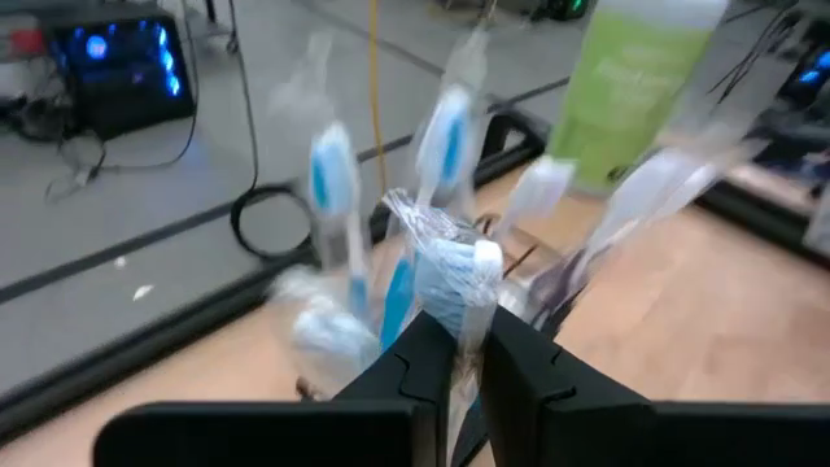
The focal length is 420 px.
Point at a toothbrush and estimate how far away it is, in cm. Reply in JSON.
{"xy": [540, 188], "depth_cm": 15.4}
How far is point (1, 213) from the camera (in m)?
1.45
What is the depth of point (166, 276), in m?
1.33
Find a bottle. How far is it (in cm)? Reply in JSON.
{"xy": [646, 38], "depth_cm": 35.5}
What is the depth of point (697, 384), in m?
0.31
